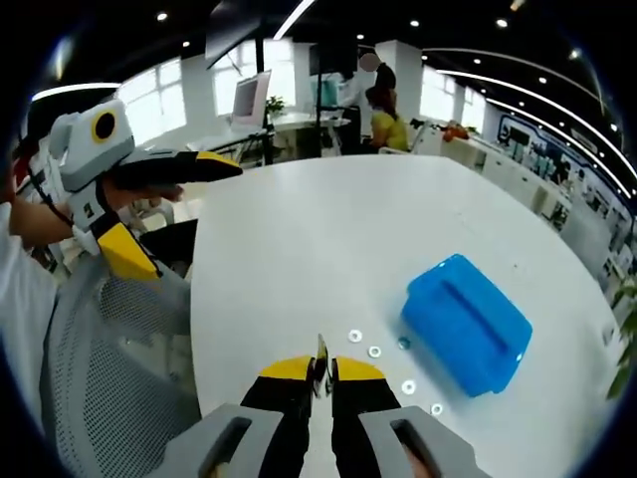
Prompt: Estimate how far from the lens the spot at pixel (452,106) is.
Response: Approx. 362.7 cm.

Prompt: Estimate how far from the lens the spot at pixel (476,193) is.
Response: Approx. 57.5 cm.

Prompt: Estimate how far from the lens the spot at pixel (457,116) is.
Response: Approx. 382.0 cm.

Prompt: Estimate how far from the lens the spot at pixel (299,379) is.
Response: Approx. 7.4 cm.

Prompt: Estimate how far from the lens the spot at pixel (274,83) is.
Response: Approx. 298.3 cm.

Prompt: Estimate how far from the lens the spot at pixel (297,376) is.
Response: Approx. 7.7 cm.

